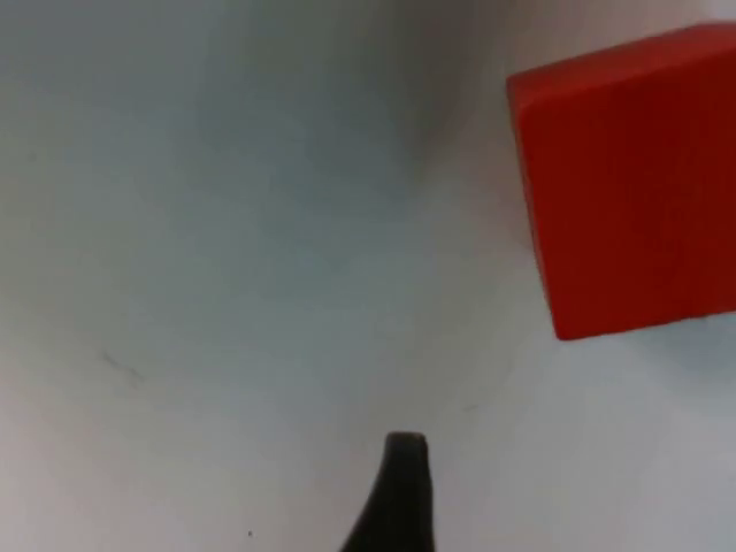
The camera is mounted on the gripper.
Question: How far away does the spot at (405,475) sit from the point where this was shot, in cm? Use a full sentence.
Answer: The distance from the camera to the spot at (405,475) is 10.0 cm.

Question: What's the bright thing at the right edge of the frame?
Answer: It's a red block with flat faces, partly cut off by the frame.

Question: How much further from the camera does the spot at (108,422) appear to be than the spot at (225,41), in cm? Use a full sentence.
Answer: Behind the spot at (225,41), at a greater camera distance, sits the spot at (108,422), by 5.3 cm.

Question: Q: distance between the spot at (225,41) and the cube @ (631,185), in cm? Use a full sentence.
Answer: The direct distance between the spot at (225,41) and the cube @ (631,185) works out to 11.0 cm.

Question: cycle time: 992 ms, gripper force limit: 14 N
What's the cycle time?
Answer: The cycle time is 992 ms.

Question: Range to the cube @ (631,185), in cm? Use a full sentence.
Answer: The cube @ (631,185) has a depth from the camera of 13.2 cm.

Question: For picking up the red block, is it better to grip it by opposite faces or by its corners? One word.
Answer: Faces

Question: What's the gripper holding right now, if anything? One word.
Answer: Nothing

